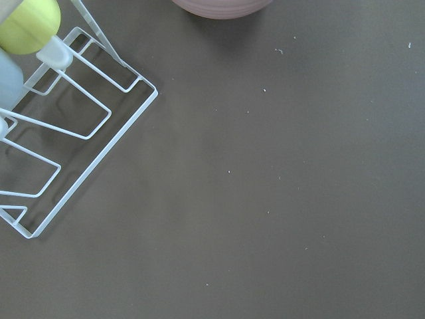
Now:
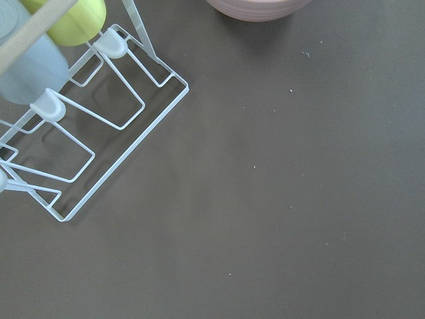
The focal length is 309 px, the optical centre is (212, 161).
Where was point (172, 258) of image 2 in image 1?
[147, 271]
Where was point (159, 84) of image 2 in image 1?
[125, 89]
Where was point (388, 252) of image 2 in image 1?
[370, 255]
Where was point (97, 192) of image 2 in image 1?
[65, 205]
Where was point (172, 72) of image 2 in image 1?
[139, 75]
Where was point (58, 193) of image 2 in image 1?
[24, 208]
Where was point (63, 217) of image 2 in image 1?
[31, 233]
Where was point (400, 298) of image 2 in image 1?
[383, 301]
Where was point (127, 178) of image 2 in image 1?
[96, 189]
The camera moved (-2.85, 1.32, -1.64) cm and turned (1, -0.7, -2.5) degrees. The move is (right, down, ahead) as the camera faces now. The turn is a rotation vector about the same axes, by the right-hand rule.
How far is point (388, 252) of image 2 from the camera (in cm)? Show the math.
Same point in image 1: (370, 255)
Lens distortion: small
With the camera's turn undone = (370, 255) rotated by (-1, 0.7, 2.5) degrees = (371, 269)
Disparity in x = 371 − 388 = -17 px
Pixels from centre = 371 − 212 = 159 px
Depth = (focal length × move right − pixels from centre × move ahead) ÷ disparity = (309 × (-2.85) − 159 × (-1.64)) ÷ (-17) = (-880.65 − (-260.76)) ÷ (-17) = -619.89 ÷ (-17) = 36.5 cm
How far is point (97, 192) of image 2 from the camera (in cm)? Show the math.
Same point in image 1: (65, 205)
Lens distortion: small
With the camera's turn undone = (65, 205) rotated by (-1, 0.7, 2.5) degrees = (67, 204)
Disparity in x = 67 − 97 = -30 px
Pixels from centre = 67 − 212 = -145 px
Depth = (focal length × move right − pixels from centre × move ahead) ÷ disparity = (309 × (-2.85) − (-145) × (-1.64)) ÷ (-30) = (-880.65 − 237.8) ÷ (-30) = -1118.45 ÷ (-30) = 37.3 cm
